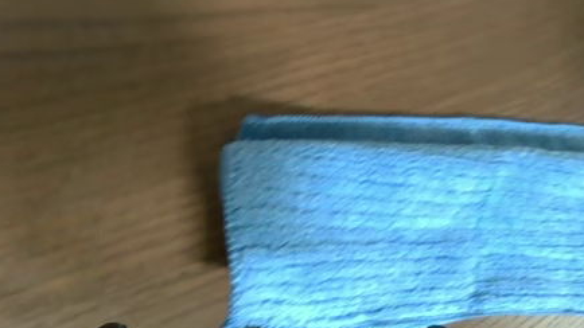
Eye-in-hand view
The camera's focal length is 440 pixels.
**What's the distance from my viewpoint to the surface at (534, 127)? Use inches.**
11.6

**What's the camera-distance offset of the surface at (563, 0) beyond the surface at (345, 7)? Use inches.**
3.5

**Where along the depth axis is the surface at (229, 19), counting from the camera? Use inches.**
8.3

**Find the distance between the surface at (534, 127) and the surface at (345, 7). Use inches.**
6.0

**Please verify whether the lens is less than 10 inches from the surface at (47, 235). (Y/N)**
Y

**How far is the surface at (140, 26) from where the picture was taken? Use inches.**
7.6

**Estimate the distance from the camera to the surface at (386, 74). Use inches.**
9.8

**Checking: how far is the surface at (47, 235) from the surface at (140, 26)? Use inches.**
3.8

